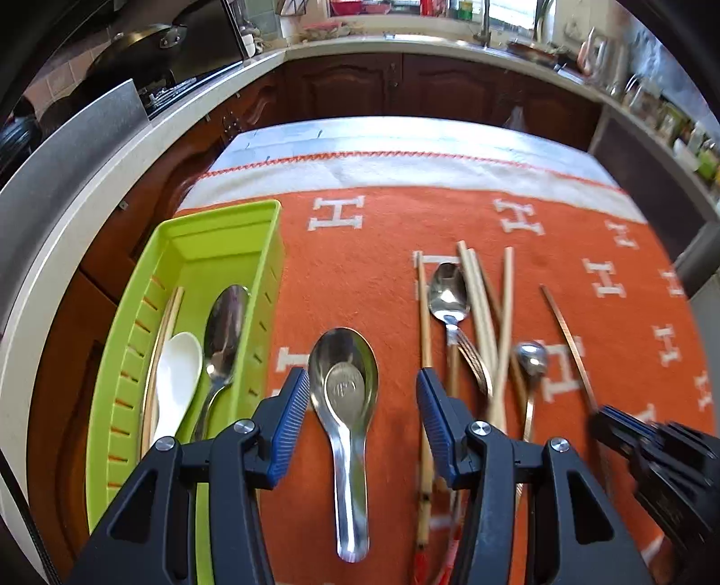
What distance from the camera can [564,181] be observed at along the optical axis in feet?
0.887

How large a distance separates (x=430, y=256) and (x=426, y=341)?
2.90 inches

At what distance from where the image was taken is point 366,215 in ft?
0.767

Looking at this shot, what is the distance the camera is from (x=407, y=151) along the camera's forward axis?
291mm

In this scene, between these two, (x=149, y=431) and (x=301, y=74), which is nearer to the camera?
(x=149, y=431)

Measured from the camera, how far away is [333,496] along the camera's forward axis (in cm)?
12.7

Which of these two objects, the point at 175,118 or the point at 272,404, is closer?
the point at 272,404

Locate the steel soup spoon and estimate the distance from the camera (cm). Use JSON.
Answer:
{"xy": [346, 405], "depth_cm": 14.9}

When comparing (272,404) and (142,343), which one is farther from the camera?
(142,343)

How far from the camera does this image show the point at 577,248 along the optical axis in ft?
0.682

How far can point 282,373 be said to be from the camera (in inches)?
6.54

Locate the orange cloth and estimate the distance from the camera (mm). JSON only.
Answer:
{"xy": [370, 269], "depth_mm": 203}

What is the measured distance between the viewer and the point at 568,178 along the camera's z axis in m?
0.275

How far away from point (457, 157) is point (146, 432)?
0.408 m

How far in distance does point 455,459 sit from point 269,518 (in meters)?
0.124

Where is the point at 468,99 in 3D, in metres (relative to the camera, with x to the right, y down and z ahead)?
(0.351, -0.663, 0.654)

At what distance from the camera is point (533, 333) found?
6.64 inches

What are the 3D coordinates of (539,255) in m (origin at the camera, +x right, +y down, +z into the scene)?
(0.159, -0.045, 0.204)

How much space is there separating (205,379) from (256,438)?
113mm

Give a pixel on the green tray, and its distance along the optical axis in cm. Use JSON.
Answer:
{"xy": [226, 224], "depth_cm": 19.4}
